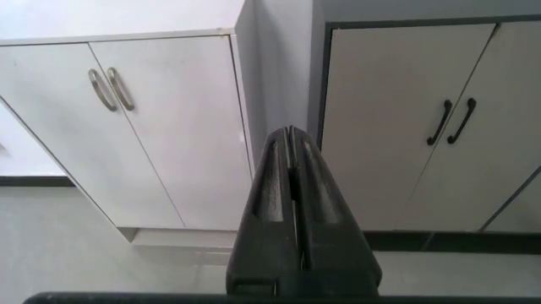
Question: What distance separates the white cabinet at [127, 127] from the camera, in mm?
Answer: ~691mm

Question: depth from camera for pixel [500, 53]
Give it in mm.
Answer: ~536mm

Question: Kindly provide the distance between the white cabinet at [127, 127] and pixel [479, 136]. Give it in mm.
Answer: ~891mm

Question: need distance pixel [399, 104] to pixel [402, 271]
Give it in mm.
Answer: ~738mm

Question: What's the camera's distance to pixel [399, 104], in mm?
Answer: ~627mm

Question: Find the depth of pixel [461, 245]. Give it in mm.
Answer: ~1081mm

